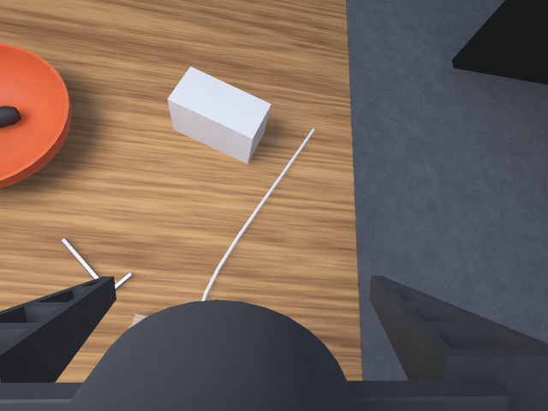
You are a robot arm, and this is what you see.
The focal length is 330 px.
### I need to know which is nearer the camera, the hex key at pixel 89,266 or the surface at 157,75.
hex key at pixel 89,266

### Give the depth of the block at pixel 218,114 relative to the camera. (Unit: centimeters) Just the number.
33

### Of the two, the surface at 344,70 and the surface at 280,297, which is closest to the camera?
surface at 280,297

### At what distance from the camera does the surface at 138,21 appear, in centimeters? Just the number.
42

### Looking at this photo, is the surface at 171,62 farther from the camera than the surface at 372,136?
No

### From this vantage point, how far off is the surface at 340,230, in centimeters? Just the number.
37

